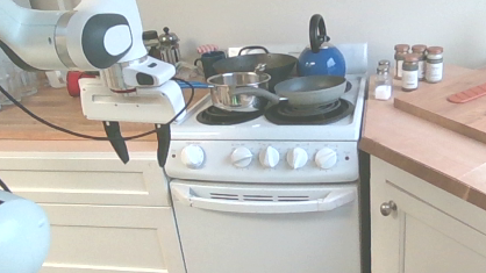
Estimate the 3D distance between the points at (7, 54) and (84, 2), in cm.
13.9
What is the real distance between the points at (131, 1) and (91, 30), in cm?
12.2
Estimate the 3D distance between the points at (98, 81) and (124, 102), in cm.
6.2
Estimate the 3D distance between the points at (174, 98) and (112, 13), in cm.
17.8
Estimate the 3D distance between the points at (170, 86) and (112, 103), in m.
0.125
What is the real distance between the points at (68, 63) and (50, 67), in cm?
4.2
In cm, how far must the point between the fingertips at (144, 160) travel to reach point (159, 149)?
6.1
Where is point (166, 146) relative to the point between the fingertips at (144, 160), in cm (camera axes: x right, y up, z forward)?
5.1, 2.9, -2.5
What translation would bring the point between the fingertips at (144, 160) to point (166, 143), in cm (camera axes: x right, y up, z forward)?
5.2, 3.6, -2.9
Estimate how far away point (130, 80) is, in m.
0.798
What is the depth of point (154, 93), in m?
0.816
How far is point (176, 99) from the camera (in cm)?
82.8
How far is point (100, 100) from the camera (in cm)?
85.8
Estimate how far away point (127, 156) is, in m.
0.925
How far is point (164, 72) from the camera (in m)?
0.811
